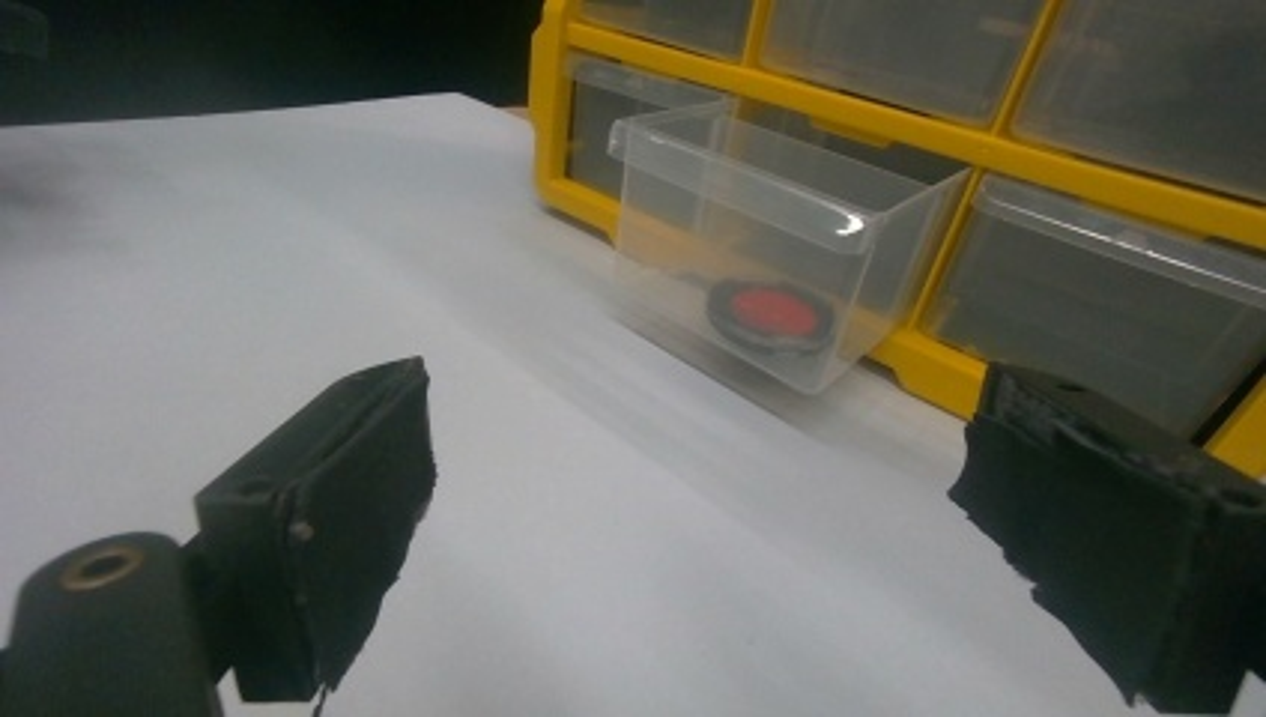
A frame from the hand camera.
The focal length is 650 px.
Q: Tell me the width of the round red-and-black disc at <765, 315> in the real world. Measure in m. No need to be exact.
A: 0.03
